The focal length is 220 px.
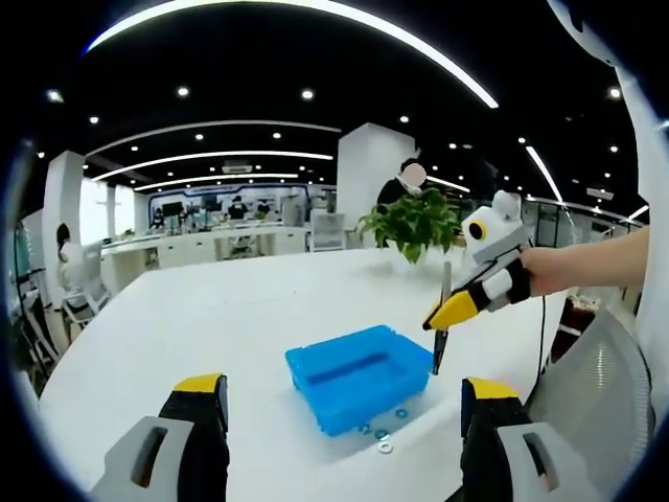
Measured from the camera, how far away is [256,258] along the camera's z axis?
106.6 cm

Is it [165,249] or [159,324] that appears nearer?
[159,324]

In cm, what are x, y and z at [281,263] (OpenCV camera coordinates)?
(-29.7, -4.4, 98.4)

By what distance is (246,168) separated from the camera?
4433 millimetres

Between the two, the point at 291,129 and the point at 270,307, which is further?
the point at 291,129

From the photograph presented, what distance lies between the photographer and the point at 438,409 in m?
0.226

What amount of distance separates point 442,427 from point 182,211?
568.1 cm

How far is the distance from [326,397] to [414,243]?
613 mm

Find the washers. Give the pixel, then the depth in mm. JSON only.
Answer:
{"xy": [384, 438], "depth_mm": 190}

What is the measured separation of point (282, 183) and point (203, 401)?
5.448 meters

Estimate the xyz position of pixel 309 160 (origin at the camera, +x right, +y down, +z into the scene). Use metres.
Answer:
(-0.873, -2.689, 4.759)

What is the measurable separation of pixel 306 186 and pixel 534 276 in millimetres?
5396

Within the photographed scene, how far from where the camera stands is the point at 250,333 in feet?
1.305

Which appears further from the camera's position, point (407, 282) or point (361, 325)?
point (407, 282)

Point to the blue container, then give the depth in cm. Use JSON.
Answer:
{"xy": [355, 375], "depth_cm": 29.5}

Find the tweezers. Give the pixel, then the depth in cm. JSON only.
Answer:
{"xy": [437, 354], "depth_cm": 20.0}

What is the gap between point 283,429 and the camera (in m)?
0.198

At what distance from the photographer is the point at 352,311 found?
20.54 inches

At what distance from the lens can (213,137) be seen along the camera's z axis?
3133 millimetres

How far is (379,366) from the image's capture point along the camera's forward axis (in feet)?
1.040
